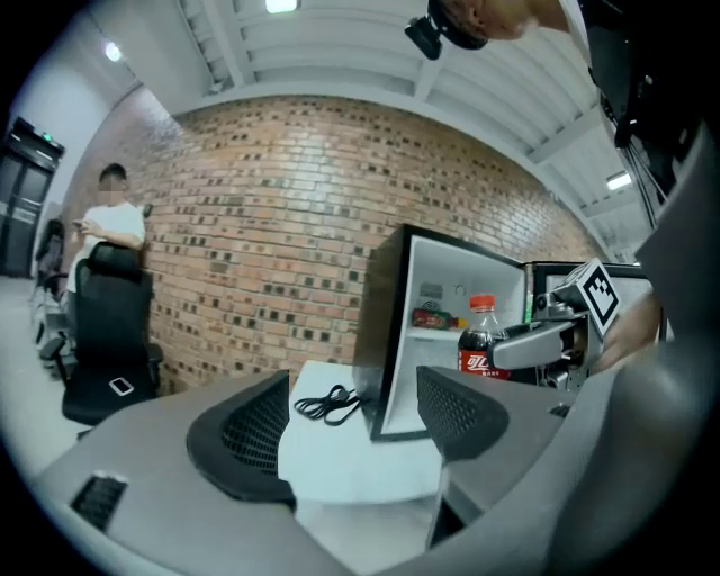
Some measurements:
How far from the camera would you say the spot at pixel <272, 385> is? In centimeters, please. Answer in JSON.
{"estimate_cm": 7}
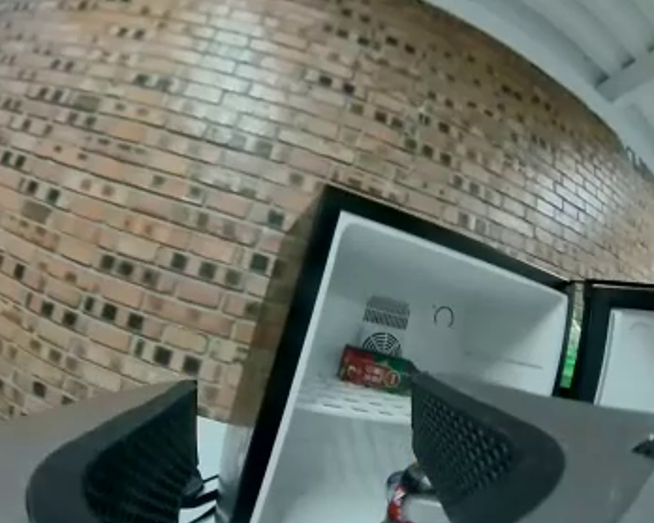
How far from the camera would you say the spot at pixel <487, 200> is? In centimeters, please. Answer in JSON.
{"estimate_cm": 93}
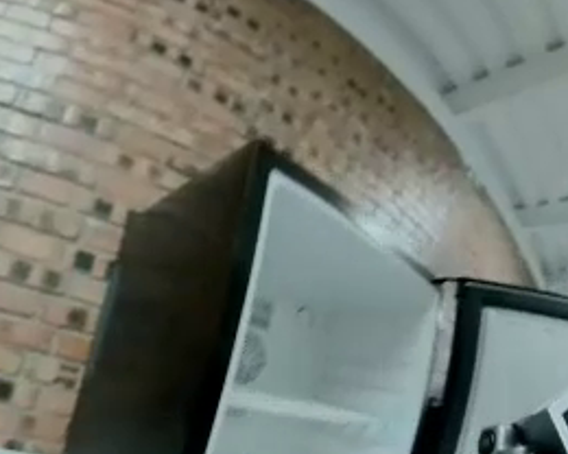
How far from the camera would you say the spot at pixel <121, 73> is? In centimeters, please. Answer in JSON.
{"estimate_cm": 76}
